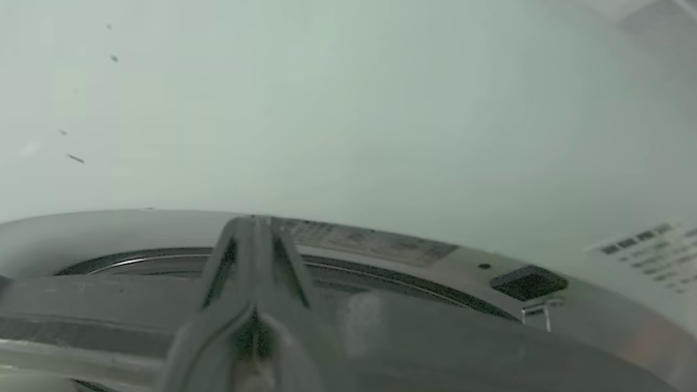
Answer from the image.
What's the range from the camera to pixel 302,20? 10.9 cm
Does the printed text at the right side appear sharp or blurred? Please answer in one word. Blurred
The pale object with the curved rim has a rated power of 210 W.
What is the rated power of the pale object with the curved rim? Its rated power is 210 W.
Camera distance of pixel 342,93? 12.6 cm
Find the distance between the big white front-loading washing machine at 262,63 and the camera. 11.7 cm
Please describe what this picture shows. The picture shows a blurry close view of a pale, glossy surface with a curved rim and printed markings, with a grey gripper in the foreground.
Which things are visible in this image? Grey gripper, pale surface, curved rim, printed markings, dark patch
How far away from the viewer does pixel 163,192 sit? 15.6 cm
